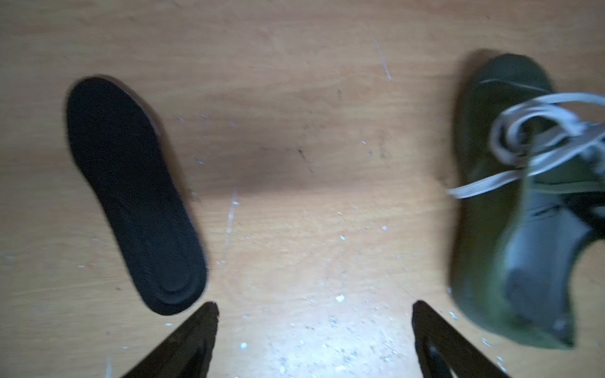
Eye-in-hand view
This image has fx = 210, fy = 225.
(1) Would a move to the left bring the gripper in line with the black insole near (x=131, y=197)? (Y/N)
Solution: Y.
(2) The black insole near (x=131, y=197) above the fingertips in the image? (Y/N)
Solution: Y.
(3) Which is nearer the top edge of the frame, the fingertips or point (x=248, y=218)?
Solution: Point (x=248, y=218).
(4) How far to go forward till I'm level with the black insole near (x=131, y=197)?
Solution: 12 cm.
